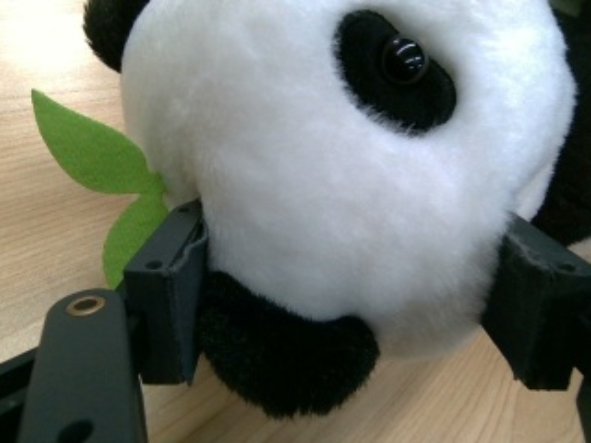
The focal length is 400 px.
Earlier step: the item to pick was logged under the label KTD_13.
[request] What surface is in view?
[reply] It is a light surface with a wood-grain look.
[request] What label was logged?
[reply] KTD_13
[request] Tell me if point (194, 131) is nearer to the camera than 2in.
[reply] no
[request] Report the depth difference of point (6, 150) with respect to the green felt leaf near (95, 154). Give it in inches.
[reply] 1.7in
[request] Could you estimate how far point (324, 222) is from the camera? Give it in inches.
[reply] 3.4in
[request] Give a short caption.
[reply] A robot gripper holds a plush panda with green leaves beside it.
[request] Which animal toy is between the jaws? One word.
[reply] Panda
